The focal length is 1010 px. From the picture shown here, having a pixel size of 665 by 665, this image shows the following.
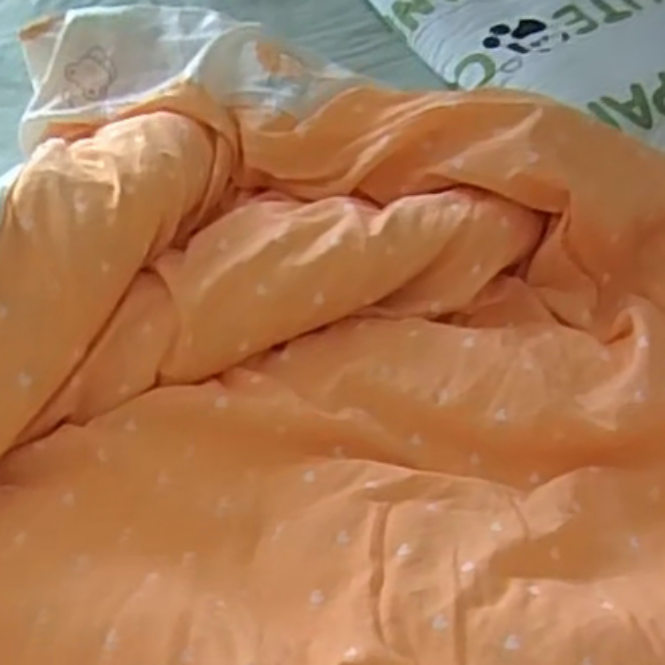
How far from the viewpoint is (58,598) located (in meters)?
0.696

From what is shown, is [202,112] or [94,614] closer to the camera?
[94,614]

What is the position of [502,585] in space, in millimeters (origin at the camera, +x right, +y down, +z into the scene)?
(124, 184, 718)

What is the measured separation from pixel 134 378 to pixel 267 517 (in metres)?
0.165

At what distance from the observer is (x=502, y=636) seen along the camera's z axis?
0.684 meters

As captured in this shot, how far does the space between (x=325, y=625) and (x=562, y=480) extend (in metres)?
0.239

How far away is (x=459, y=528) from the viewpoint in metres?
0.762

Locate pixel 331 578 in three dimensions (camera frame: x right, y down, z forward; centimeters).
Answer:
(0.0, 18.2, 73.5)

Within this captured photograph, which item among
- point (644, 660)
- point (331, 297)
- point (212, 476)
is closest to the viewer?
point (644, 660)

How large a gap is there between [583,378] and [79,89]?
1.910ft

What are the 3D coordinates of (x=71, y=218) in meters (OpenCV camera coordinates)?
(-0.209, -0.091, 0.829)

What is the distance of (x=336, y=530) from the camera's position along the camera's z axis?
768 millimetres

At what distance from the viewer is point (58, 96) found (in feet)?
3.432

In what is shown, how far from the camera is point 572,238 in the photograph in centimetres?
94.6

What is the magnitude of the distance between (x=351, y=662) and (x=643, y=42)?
33.44 inches

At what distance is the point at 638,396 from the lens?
829 mm

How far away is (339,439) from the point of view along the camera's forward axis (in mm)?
844

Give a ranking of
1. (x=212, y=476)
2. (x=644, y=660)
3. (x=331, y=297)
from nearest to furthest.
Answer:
1. (x=644, y=660)
2. (x=212, y=476)
3. (x=331, y=297)

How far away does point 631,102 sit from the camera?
3.709ft

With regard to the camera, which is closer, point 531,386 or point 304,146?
point 531,386

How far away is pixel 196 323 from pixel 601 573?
0.387 meters

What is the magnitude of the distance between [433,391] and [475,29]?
1.967 ft

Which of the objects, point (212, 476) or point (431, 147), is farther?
point (431, 147)
